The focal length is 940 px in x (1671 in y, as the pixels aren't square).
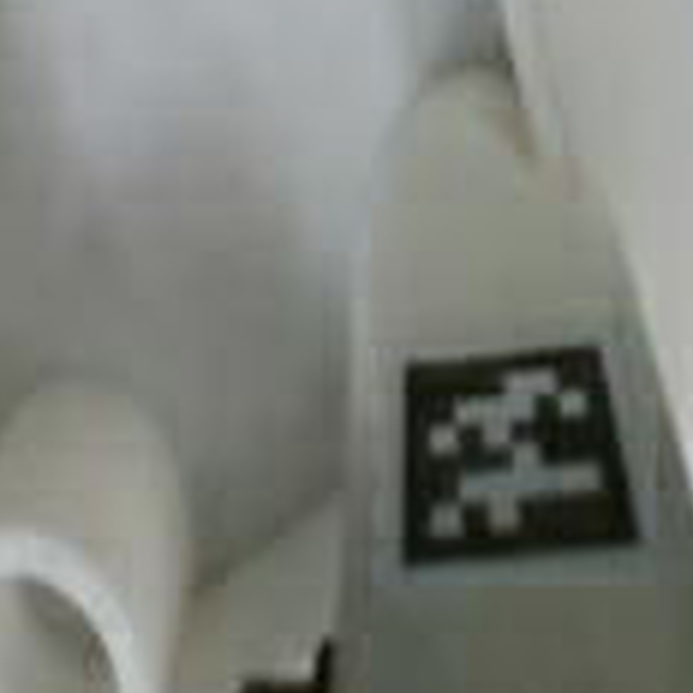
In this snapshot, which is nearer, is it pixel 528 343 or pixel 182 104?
pixel 528 343

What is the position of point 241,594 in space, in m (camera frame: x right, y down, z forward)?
(-0.016, 0.022, 0.158)

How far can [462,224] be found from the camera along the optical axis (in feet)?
0.335

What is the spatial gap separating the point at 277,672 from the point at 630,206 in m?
0.064

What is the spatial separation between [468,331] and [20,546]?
7.3cm

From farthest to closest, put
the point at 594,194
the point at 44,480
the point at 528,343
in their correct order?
the point at 44,480 > the point at 594,194 > the point at 528,343

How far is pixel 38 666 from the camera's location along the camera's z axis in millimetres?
162

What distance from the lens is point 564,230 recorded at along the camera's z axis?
0.341 feet

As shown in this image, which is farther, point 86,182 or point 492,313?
point 86,182

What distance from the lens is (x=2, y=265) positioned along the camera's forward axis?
153mm

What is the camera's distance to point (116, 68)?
14.4cm

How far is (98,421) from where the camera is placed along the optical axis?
152mm

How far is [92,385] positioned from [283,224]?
3.4 cm

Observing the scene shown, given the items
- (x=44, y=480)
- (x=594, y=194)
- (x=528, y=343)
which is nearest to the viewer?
(x=528, y=343)

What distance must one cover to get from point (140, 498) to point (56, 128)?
0.033m

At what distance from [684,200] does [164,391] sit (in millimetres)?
84

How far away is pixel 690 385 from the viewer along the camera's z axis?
0.121 metres

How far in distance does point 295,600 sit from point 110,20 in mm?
56

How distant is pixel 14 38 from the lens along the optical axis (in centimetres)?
14.4

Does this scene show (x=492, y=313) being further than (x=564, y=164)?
No

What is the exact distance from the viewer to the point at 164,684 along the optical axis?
14.6 centimetres

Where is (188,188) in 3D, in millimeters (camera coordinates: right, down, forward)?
(-24, -14, 148)

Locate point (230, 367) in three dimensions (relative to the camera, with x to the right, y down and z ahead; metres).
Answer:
(-0.018, 0.002, 0.155)
